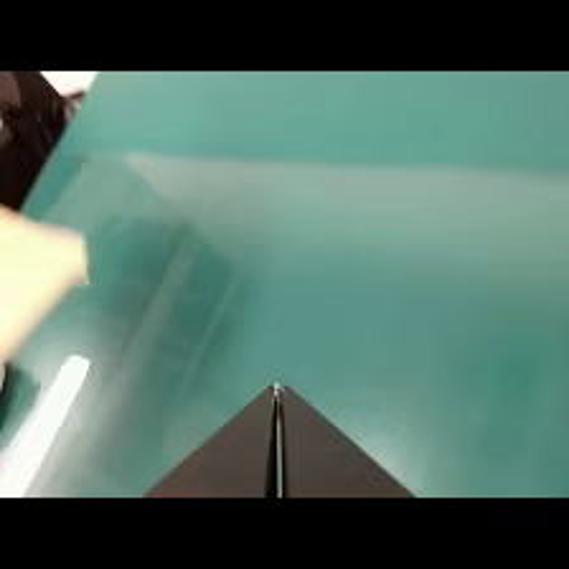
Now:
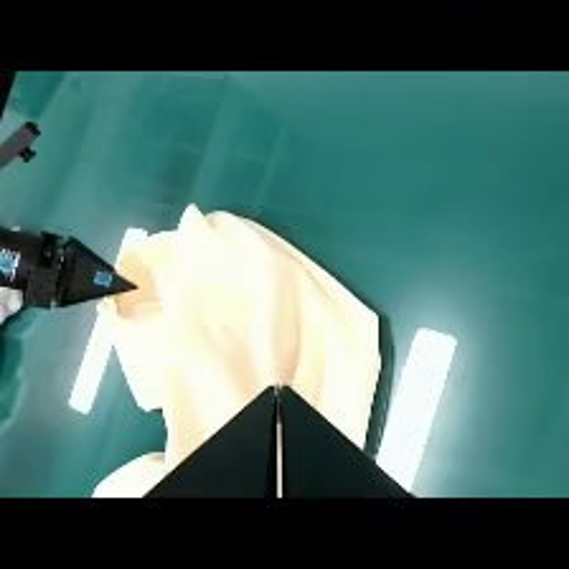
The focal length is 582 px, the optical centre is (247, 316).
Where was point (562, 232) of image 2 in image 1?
[504, 419]
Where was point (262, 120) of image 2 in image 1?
[256, 293]
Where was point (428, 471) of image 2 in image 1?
out of view
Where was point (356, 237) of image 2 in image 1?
[333, 403]
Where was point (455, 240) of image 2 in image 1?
[418, 415]
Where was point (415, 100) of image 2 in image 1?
[386, 297]
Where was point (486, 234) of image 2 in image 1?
[443, 414]
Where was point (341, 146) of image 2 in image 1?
[323, 324]
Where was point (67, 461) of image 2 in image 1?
out of view
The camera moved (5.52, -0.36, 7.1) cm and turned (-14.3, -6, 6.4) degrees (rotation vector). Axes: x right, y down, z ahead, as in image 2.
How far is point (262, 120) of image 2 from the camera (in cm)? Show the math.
Match in image 1: (256, 293)
Lens distortion: small
Without the rotation = (256, 293) rotated by (14.3, 6, -6.4) degrees = (308, 138)
Disparity in x = 308 - 262 = 46 px
Pixels from centre = 308 - 247 = 61 px
Depth = (focal length * move right - pixels from centre * move ahead) / disparity = (582 * 5.52 - 61 * 7.1) / 46 = (3212.64 - 433.1) / 46 = 2779.54 / 46 = 60.4 cm
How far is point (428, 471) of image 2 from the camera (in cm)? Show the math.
Match in image 1: out of view, so can't triangulate
Depth by eye ≈ 44.4 cm
